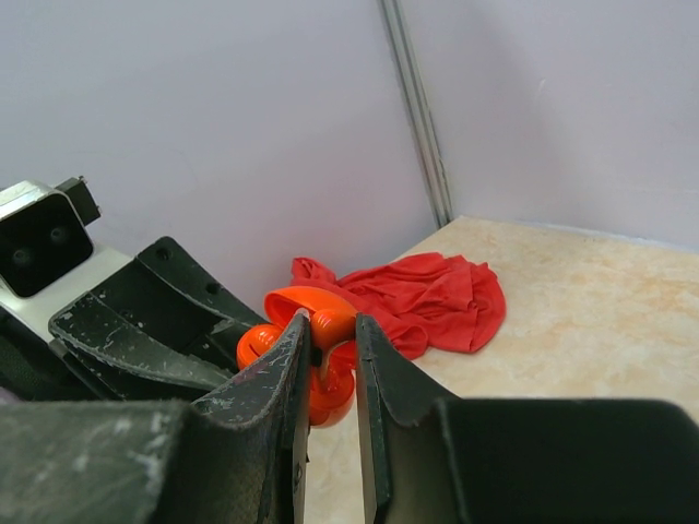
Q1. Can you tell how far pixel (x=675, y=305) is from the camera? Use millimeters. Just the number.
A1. 514

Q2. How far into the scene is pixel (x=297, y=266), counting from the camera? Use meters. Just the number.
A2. 0.738

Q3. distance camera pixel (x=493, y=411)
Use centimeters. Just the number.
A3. 3.4

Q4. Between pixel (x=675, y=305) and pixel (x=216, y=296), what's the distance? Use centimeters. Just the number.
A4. 55.4

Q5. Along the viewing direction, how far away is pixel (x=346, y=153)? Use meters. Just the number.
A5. 0.798

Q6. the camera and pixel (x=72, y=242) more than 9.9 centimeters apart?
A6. yes

